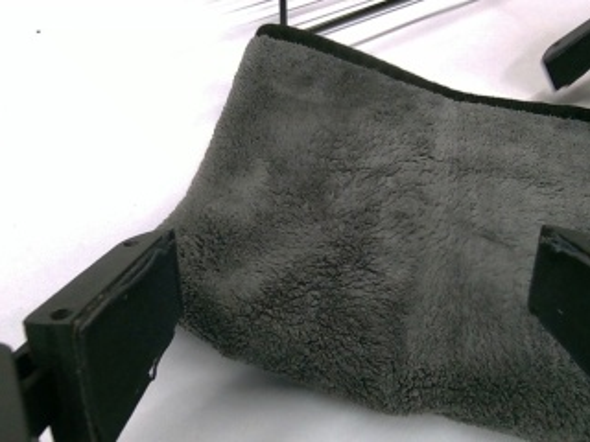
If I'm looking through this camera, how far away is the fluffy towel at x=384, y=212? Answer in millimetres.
The distance between the camera and the fluffy towel at x=384, y=212 comes out to 152 millimetres.
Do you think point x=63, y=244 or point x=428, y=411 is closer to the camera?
In the comparison between point x=63, y=244 and point x=428, y=411, the closer to the camera is point x=428, y=411.
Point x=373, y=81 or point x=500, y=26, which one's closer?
Looking at point x=500, y=26 and point x=373, y=81, the camera sits closer to point x=373, y=81.
